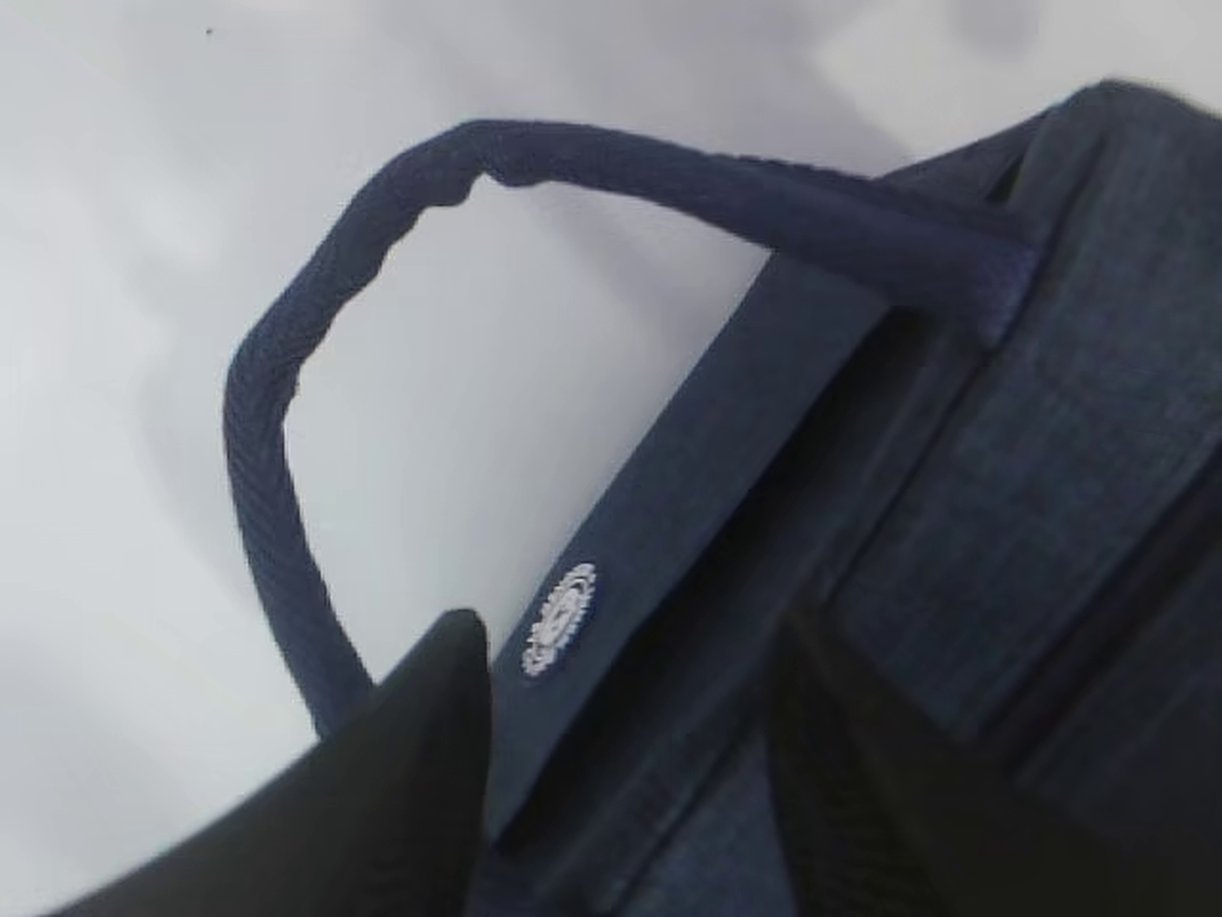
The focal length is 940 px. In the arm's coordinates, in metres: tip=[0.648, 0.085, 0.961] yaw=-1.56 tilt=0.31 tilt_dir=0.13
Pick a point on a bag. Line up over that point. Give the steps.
Bag: pixel (888, 472)
Where the gripper would land: (644, 498)
Gap right in the picture ~ 0.034 m
Gap up in the picture ~ 0.029 m
Picture right, in the arm's axes = (cos(yaw), sin(yaw)) = (cos(-1.56), sin(-1.56)) = (0.011, -1.000)
Picture up, in the arm's axes = (-sin(yaw), cos(yaw)) = (1.000, 0.011)
Move = gap right * picture right + gap up * picture up = 0.034 * (0.011, -1.000) + 0.029 * (1.000, 0.011) = (0.029, -0.034) m
New position = tip + move = (0.648, 0.085) + (0.029, -0.034) = (0.677, 0.051) m
Length of the move = sqrt(0.029**2 + (-0.034)**2) = 0.045 m
Already lined up (within 0.02 m)? 0.045 >= 0.02, so no
